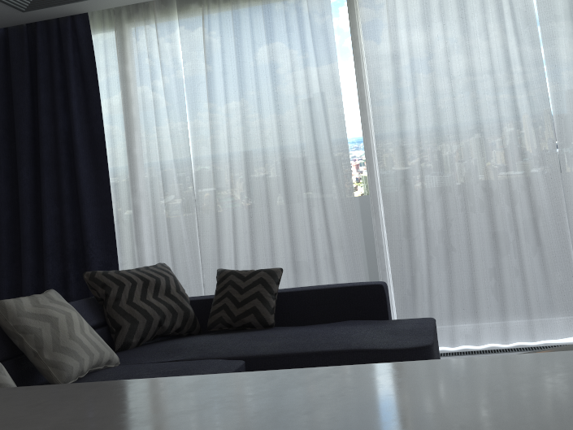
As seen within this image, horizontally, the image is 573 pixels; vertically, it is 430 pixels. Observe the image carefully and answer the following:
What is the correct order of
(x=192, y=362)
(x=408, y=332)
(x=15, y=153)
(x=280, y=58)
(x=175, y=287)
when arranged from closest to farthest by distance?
(x=192, y=362)
(x=408, y=332)
(x=175, y=287)
(x=280, y=58)
(x=15, y=153)

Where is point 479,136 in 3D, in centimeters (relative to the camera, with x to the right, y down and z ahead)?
(121, -49, 449)

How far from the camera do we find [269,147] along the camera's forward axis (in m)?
4.91

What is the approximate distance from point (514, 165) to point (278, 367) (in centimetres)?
213

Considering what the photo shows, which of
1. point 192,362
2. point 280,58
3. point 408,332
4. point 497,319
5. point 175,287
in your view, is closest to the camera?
point 192,362

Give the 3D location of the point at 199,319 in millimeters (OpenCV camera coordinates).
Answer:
(-515, 612, 4317)

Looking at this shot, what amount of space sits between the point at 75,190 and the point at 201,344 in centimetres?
206

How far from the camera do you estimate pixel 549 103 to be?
4.43 m

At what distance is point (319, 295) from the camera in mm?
4159

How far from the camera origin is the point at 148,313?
396 centimetres

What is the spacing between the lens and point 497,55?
14.9 feet

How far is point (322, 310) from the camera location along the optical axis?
13.6 feet

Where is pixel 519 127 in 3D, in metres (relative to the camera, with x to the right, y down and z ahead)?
(1.45, -0.55, 4.43)

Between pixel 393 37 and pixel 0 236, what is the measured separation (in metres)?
3.11

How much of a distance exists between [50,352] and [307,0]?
2.90 metres

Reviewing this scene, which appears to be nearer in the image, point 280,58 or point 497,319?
point 497,319

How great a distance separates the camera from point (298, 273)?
190 inches

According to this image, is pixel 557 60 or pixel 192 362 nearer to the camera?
pixel 192 362

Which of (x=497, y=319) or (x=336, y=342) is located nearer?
(x=336, y=342)

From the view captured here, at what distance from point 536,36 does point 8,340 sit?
137 inches

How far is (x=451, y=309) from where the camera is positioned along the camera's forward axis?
456cm

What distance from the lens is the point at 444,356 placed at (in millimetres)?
4387

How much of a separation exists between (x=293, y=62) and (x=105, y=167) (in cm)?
153
